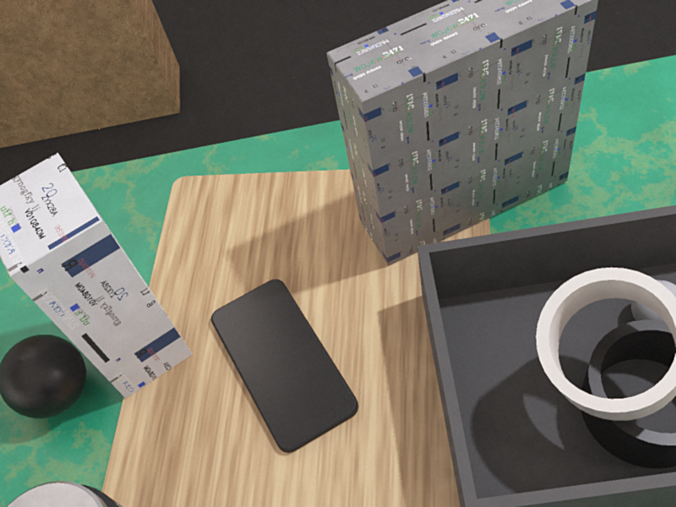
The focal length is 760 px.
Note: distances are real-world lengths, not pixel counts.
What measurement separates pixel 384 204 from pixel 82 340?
0.802 feet

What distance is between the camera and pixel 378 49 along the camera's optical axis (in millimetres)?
519

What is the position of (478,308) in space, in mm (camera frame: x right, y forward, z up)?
(115, 622, -44)

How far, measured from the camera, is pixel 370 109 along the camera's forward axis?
504 mm

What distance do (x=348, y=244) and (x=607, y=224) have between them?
222 mm

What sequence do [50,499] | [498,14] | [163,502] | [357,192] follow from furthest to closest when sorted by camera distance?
[357,192], [163,502], [498,14], [50,499]

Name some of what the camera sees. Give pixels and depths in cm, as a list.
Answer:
- phone (284, 366): 61.2 cm
- box (460, 113): 54.7 cm
- ball (41, 376): 58.1 cm

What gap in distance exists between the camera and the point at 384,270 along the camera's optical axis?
0.658 meters

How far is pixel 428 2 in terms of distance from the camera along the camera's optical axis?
1780mm

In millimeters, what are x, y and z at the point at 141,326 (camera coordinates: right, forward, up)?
(-148, 574, -55)

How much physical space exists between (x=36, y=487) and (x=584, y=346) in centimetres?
40.2

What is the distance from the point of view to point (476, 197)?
2.093 feet

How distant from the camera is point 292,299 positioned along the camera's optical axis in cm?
64.6

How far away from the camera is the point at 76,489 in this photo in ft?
1.510

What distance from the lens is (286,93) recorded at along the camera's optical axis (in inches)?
66.15

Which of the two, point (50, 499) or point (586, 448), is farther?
point (586, 448)

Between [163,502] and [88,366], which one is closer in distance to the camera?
[163,502]

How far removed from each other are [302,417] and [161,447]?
11.5 cm
